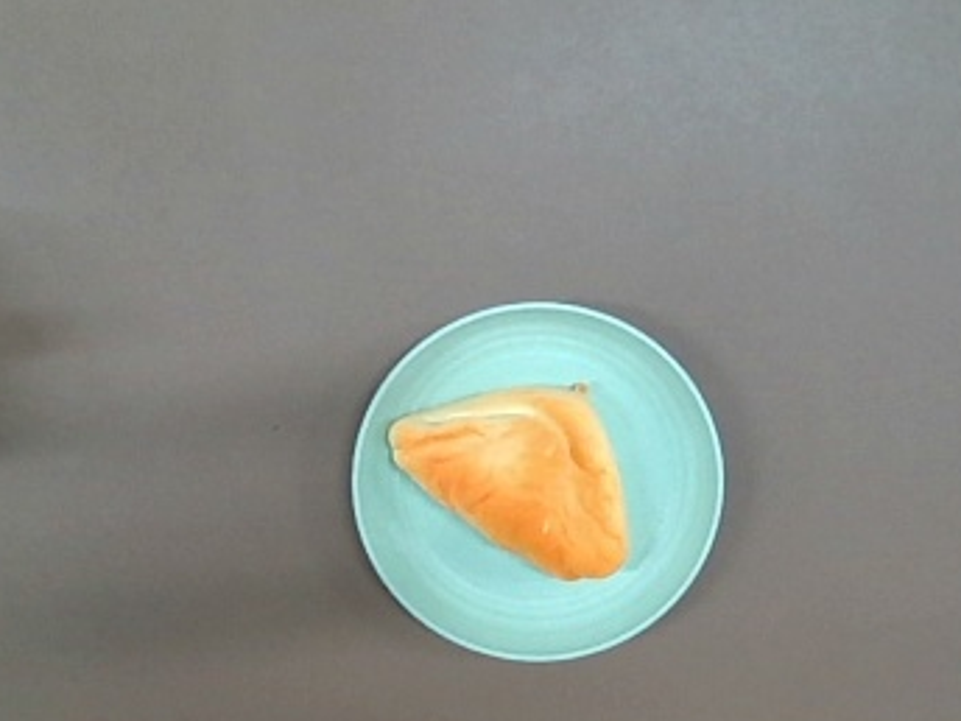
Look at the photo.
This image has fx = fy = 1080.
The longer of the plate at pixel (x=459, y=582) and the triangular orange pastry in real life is the plate.
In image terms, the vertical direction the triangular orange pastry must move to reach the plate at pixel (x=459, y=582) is down.
